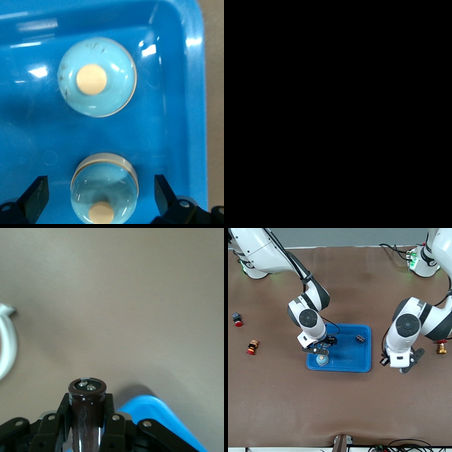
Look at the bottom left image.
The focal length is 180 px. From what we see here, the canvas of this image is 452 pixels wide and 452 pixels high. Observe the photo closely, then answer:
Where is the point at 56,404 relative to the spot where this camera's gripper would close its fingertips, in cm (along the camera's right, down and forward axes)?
(-7.7, 5.0, 14.9)

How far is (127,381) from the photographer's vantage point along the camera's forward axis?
31.1 centimetres

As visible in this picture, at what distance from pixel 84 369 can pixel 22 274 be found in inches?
7.48

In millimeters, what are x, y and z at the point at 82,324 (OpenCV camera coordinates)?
(-49, -25, 300)

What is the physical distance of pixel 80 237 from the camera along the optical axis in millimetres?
288

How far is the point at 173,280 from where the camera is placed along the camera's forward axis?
0.297 meters

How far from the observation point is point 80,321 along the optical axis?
0.984 feet

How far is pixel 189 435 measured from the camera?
284 mm

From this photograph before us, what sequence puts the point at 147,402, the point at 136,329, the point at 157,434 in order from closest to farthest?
the point at 157,434, the point at 147,402, the point at 136,329

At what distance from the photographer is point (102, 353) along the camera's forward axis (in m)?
0.305

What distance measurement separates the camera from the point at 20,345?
30.1cm

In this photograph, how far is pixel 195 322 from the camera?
304mm

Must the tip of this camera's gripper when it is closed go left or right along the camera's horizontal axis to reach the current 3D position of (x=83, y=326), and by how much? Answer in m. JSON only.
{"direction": "left", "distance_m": 0.026}

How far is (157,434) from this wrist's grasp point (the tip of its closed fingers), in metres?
0.078

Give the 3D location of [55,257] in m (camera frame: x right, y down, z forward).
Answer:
(-0.092, -0.135, 0.289)

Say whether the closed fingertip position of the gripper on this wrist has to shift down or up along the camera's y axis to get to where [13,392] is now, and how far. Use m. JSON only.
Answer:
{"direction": "down", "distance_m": 0.030}

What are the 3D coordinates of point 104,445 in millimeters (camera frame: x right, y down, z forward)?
(-3, 50, 85)

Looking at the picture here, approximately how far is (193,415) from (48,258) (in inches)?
14.20

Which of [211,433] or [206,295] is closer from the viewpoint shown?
[206,295]

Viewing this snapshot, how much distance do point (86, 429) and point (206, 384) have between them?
0.829 ft

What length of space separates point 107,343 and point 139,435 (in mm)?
204

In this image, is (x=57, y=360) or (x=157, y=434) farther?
(x=57, y=360)

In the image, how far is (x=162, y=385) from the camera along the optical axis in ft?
1.025

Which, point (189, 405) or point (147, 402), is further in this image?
point (189, 405)

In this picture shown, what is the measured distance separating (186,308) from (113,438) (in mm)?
262

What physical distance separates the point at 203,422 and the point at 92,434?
0.261 m

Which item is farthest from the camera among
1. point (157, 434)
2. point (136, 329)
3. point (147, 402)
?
point (136, 329)
